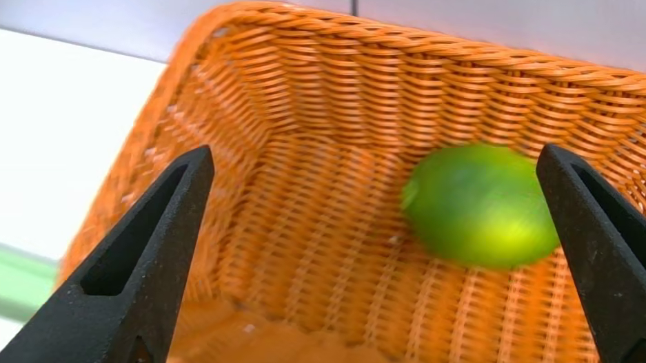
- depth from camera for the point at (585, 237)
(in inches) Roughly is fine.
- 4 in
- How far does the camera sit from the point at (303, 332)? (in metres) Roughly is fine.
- 0.25 m
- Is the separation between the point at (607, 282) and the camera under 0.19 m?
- yes
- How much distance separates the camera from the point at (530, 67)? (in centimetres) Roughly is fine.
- 22 cm
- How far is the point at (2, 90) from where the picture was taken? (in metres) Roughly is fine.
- 0.36 m
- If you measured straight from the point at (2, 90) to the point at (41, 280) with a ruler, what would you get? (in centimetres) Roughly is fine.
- 17 cm
